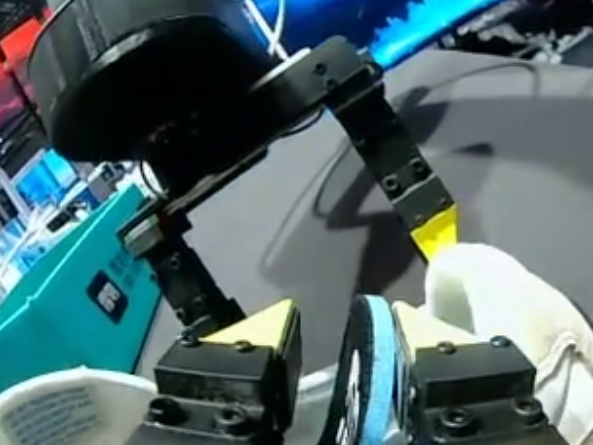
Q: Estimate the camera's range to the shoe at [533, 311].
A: I'd estimate 3.7 in.
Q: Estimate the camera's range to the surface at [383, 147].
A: I'd estimate 5.9 in.
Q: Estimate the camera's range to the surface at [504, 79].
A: I'd estimate 18.0 in.
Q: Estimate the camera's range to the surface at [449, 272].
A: I'd estimate 4.3 in.
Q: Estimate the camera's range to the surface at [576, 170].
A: I'd estimate 10.0 in.
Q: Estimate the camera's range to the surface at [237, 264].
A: I'd estimate 20.1 in.
